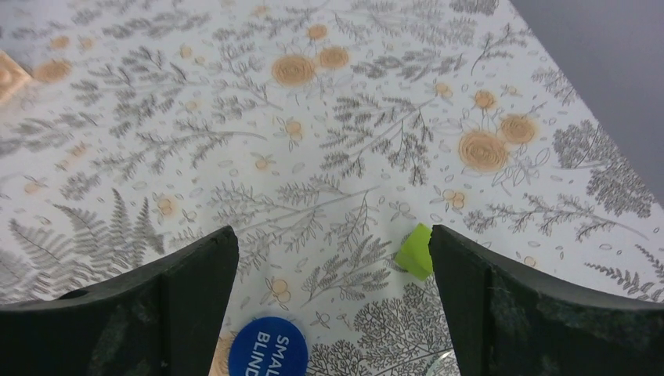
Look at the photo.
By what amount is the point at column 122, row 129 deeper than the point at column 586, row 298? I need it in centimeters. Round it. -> 21
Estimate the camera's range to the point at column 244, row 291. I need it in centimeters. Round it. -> 23
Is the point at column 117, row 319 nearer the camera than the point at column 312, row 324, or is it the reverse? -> point at column 117, row 319
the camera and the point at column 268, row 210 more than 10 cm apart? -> yep
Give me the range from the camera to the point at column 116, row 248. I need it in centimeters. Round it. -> 24
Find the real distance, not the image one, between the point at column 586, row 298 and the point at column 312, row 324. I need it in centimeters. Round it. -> 17
